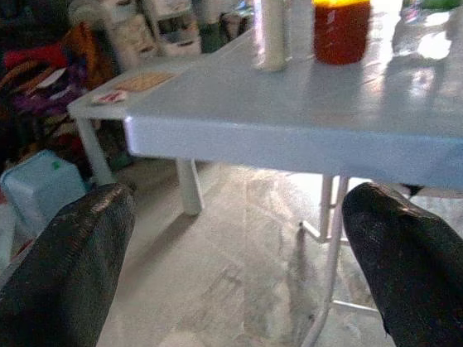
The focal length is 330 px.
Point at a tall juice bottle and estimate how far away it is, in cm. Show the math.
Position in the image: (342, 5)
Edges: (314, 24), (368, 24)
Apparent size = 368 - 314 = 54 px
Actual size ≈ 5.9 cm
Distance = focal length · actual size / apparent size = 330 · 5.9 / 54 = 36.1 cm
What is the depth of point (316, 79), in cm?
35.2
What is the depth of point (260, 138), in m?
0.276
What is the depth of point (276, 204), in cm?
121.2
